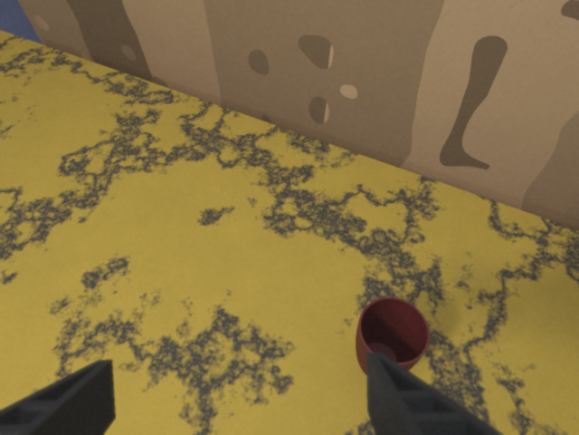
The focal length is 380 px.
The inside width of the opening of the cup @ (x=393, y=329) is 0.06 m.
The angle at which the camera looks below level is 52 degrees.
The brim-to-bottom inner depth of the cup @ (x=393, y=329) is 0.08 m.
